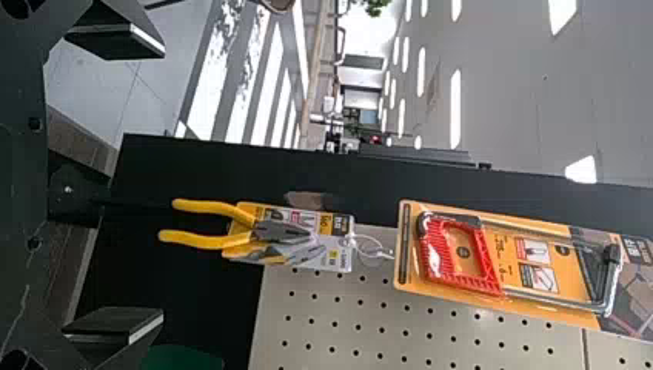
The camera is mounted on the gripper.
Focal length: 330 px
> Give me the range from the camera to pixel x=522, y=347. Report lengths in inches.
16.2 in
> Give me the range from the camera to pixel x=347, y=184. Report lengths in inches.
18.7 in
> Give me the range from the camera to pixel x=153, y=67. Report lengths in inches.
59.3 in
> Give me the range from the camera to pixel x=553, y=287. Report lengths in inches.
13.6 in
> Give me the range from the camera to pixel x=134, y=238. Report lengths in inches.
18.1 in
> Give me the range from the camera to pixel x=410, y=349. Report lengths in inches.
16.1 in
